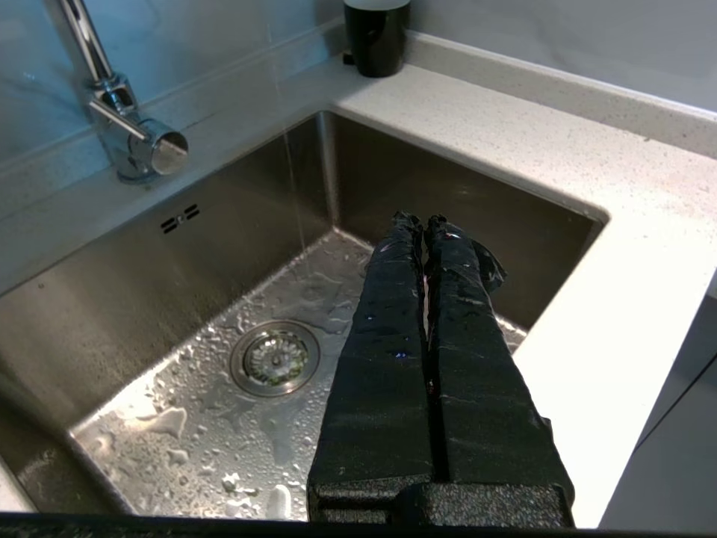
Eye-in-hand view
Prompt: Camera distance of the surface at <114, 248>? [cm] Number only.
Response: 50.6

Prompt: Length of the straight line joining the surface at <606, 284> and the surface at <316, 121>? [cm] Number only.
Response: 42.0

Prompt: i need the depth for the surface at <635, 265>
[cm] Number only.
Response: 42.4

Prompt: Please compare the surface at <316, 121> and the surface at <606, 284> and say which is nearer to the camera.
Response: surface at <606, 284>

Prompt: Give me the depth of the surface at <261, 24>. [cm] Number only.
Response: 65.9

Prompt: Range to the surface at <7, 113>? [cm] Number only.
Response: 47.1

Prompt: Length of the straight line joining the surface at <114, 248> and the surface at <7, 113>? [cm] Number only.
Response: 15.6

